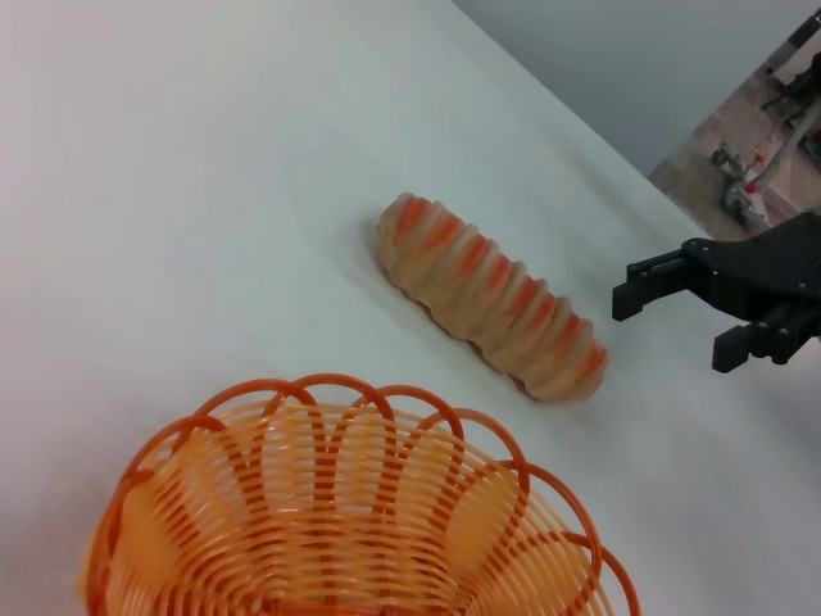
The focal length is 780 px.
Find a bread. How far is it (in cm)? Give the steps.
Position in the image: (494, 299)
Endpoints: (380, 217), (597, 387)
Size in the image = sqrt((597 - 380)^2 + (387 - 217)^2) = 276 px
Actual size: about 13.6 cm
Distance from the camera = focal length * actual size / size in the image = 780 * 13.6 / 276 = 38.4 cm
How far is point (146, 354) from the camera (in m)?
0.270
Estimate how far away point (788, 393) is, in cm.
60.2
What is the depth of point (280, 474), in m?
0.241
